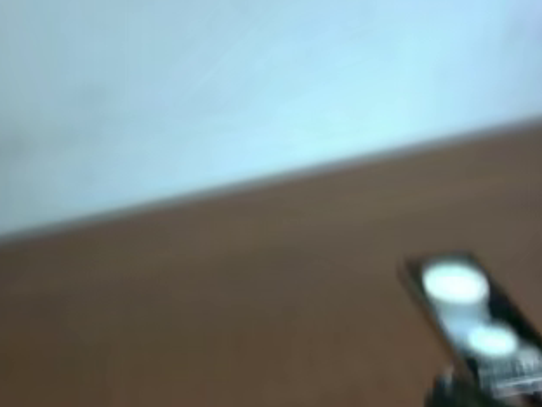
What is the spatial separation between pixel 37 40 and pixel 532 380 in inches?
23.70

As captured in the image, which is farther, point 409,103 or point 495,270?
point 409,103

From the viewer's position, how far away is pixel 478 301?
1.825 feet

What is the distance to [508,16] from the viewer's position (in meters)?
0.772

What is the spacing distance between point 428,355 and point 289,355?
0.117 metres

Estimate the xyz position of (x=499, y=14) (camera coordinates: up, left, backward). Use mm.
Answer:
(239, -284, -768)

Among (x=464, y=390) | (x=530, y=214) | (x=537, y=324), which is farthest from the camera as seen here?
(x=530, y=214)

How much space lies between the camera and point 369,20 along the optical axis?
72.7 cm

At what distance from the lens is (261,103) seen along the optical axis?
74.5cm

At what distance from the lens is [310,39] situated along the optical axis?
72.0cm

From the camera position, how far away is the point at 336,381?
0.495 meters

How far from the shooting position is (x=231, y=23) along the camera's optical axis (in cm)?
68.5

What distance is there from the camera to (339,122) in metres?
0.789

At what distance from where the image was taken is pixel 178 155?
752 millimetres

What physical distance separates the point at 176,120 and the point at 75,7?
18.7cm

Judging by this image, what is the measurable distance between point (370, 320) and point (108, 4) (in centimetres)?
45.1

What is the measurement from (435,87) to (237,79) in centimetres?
27.0

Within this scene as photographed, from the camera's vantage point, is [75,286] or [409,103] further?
[409,103]

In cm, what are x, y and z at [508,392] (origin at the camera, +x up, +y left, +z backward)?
(-14.7, -18.2, -47.6)

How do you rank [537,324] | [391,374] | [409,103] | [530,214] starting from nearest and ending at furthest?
1. [391,374]
2. [537,324]
3. [530,214]
4. [409,103]

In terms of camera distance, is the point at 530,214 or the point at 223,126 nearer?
the point at 530,214

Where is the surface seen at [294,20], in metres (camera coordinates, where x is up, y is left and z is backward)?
(0.224, -0.027, -0.703)

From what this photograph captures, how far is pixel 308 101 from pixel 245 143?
9.8cm
